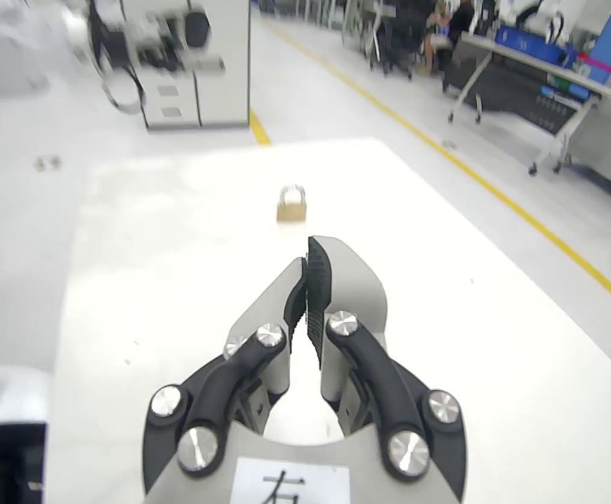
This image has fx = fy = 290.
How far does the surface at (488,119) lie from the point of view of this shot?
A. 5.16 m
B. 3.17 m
B.
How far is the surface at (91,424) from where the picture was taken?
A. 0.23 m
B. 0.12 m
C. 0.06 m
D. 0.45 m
A.
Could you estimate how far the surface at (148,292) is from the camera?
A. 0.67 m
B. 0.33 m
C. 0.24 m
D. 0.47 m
B.
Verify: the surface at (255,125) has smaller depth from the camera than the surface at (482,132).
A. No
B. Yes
B.
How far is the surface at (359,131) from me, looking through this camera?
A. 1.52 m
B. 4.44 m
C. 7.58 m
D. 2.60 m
D.
